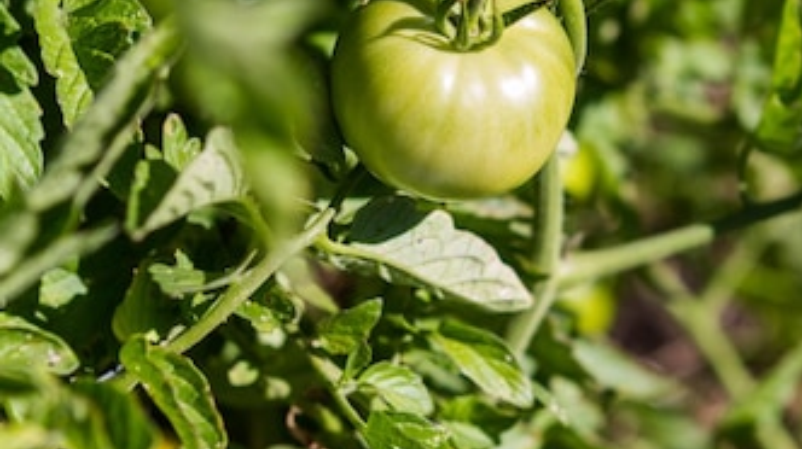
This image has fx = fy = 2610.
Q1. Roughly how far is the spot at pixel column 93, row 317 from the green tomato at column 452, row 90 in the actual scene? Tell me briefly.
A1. My estimate is 5.4 inches.

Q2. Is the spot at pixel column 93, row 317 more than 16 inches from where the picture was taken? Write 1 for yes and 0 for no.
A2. 1

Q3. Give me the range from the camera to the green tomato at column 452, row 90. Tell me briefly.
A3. Close to 26.4 inches.

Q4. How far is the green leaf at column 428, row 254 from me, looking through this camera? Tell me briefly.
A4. I'd estimate 28.7 inches.

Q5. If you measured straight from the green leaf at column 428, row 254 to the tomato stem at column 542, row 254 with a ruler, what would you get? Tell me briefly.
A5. They're about 3.2 inches apart.

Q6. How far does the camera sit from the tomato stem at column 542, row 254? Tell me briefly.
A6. I'd estimate 31.7 inches.

